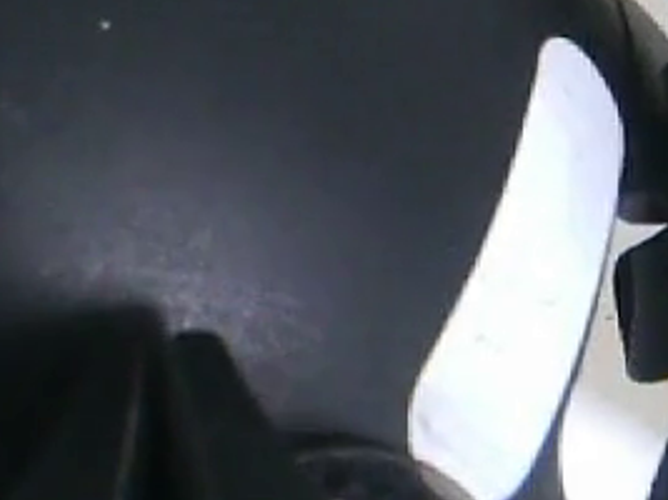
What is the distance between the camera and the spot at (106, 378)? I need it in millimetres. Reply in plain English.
The spot at (106, 378) appears at a camera distance of 106 mm.

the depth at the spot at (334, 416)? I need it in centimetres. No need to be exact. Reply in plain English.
The spot at (334, 416) lies at roughly 12 cm from the camera.

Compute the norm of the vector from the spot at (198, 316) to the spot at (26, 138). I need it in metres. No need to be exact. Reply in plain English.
distance from the spot at (198, 316) to the spot at (26, 138) is roughly 0.02 m

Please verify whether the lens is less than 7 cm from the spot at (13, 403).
No

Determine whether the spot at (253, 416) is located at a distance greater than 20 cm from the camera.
No

